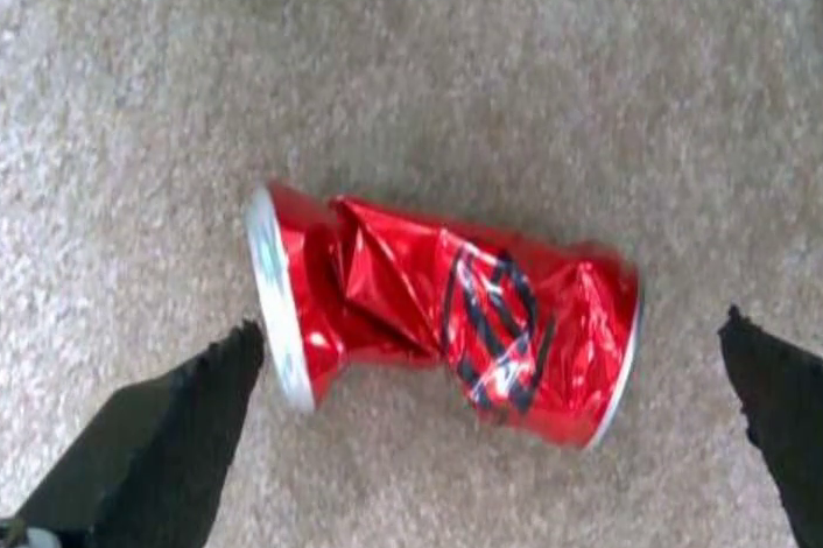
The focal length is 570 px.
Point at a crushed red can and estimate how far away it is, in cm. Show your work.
Location: (450, 309)
Edges: (256, 290), (634, 363)
Size in the image = √((634 - 256)² + (363 - 290)²) = 385 px
Real size ≈ 11.0 cm
Distance from the camera = focal length × real size / size in the image = 570 × 11.0 / 385 = 16.3 cm
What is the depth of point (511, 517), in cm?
21.3
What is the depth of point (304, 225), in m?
0.16
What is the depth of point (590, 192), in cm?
22.4
